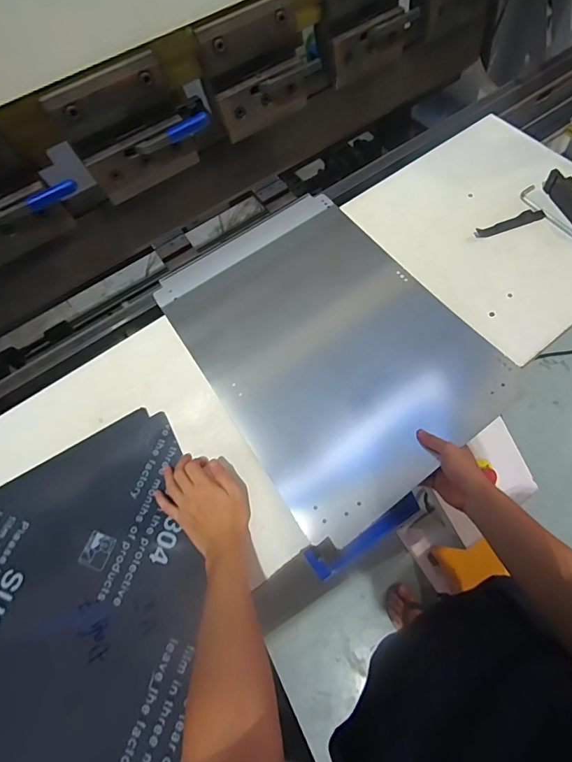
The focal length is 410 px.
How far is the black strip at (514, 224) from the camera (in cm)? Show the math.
Opposite edges: (474, 237), (543, 211)
Actual size ≈ 15.1 cm
Apparent size = √((543 − 474)² + (237 − 211)²) = 74 px
Depth = focal length × actual size ÷ apparent size = 410 × 15.1 ÷ 74 = 83.7 cm
